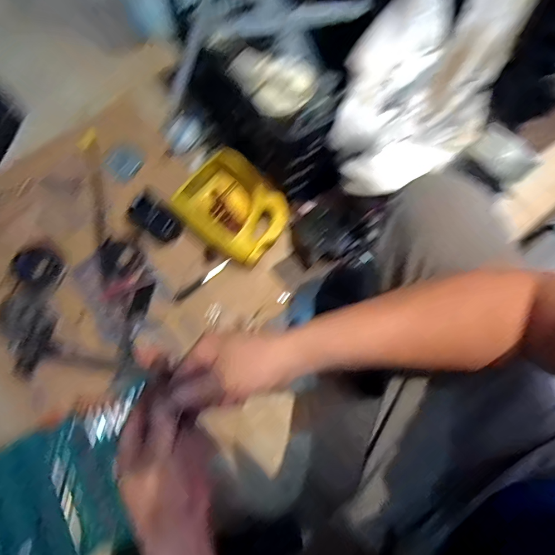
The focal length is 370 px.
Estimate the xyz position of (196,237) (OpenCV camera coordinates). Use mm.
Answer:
(-182, -90, 837)

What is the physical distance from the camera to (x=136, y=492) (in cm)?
30.5

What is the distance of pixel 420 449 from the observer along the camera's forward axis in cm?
40.7

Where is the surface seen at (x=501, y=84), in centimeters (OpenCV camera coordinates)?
(59.4, -51.1, 98.2)

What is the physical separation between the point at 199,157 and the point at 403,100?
0.501m

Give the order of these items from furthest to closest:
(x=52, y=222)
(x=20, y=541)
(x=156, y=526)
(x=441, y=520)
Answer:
(x=52, y=222) → (x=20, y=541) → (x=441, y=520) → (x=156, y=526)

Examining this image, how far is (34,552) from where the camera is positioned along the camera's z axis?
64.8 centimetres

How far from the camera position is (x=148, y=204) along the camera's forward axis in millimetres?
829

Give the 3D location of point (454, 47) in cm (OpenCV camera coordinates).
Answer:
(35.3, -45.7, 73.6)

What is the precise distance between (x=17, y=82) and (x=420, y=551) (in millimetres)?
1342

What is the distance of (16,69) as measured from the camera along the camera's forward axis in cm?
101.0

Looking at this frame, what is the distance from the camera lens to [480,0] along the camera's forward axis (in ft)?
2.242

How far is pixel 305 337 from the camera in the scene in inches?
13.82

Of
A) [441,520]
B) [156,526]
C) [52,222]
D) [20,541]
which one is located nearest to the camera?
[156,526]

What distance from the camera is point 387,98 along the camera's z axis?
0.686 metres

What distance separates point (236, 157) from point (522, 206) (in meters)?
0.787

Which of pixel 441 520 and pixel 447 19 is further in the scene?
pixel 447 19

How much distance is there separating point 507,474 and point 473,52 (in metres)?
0.778

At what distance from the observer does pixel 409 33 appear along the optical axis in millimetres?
714

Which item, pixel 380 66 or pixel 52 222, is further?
pixel 52 222

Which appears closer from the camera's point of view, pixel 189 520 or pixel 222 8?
pixel 189 520

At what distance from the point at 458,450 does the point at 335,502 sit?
1.216 ft

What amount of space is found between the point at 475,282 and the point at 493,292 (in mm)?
16
